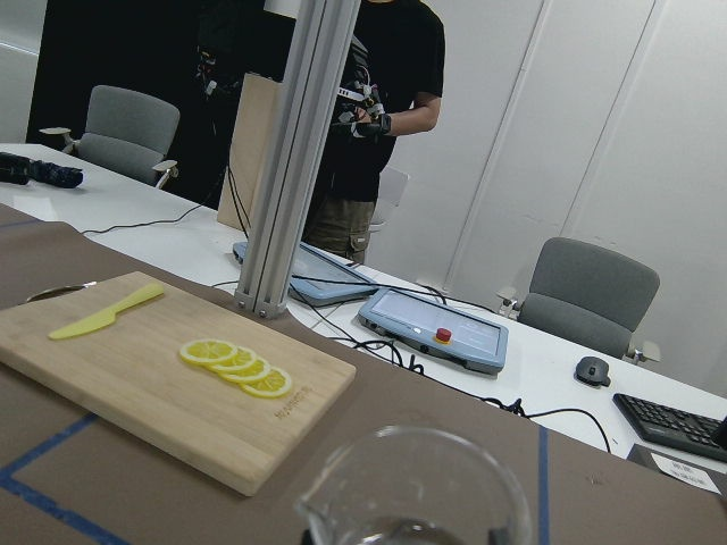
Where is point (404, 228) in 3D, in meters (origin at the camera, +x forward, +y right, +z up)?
(2.643, 0.202, 0.211)

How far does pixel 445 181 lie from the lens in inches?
99.47

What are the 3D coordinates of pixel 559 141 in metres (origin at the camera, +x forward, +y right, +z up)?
(2.337, 0.866, 0.576)

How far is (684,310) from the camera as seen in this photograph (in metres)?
2.36

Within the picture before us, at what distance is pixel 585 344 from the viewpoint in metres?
1.98

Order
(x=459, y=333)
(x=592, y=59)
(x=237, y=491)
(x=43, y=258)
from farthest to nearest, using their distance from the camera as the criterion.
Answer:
(x=592, y=59)
(x=459, y=333)
(x=43, y=258)
(x=237, y=491)

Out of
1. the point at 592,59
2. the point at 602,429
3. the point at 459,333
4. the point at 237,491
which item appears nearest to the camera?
the point at 237,491

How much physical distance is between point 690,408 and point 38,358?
1189mm

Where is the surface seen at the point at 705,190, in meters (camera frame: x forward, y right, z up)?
(2.219, 1.445, 0.342)

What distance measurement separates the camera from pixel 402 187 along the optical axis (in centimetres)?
223.1

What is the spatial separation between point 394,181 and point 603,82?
0.98 m

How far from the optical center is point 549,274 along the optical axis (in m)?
2.10

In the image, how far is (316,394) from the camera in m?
0.55

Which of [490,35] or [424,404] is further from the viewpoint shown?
[490,35]

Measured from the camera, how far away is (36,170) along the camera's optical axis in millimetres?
1298

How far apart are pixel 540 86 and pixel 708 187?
2.712ft

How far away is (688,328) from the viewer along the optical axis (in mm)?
2368

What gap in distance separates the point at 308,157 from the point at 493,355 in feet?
1.85

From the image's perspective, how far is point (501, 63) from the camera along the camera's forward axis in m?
2.33

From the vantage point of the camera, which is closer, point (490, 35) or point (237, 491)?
point (237, 491)

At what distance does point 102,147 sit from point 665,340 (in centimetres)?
283.9

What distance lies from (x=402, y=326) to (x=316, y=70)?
1.776 feet

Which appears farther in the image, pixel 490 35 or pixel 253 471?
pixel 490 35
